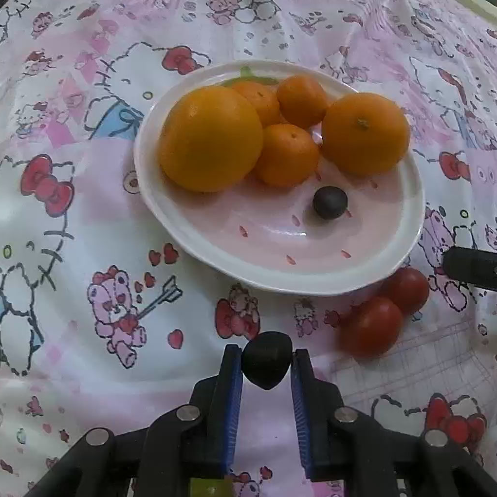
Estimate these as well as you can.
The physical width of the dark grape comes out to 0.019 metres.
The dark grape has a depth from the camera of 0.111 metres.
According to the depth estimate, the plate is 0.145 metres from the camera.
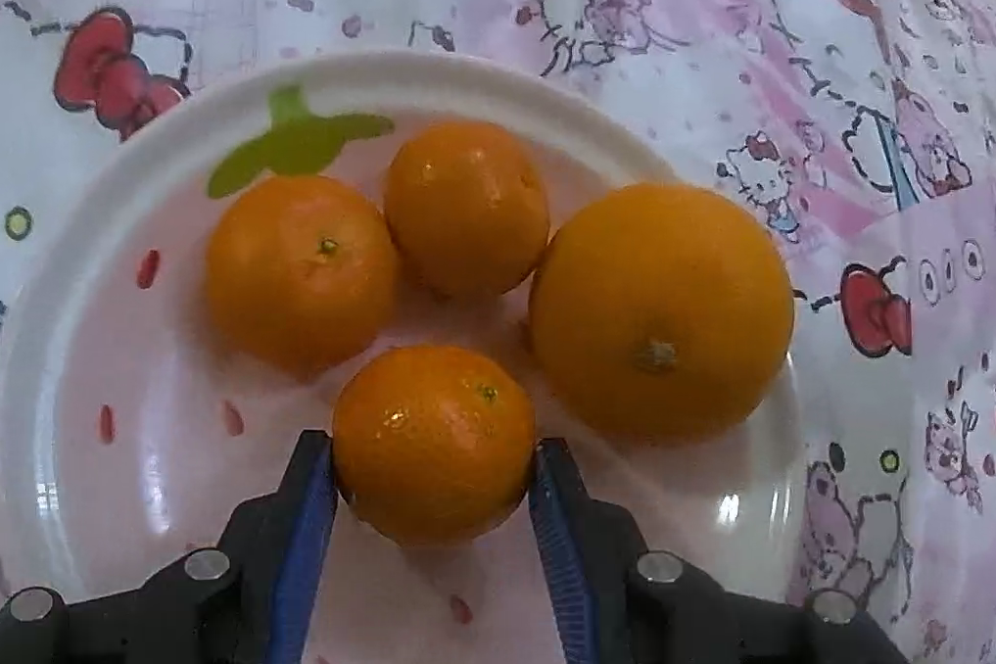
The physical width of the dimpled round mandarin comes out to 0.039 metres.
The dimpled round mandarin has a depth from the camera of 0.105 metres.
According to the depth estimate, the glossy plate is 0.118 metres from the camera.
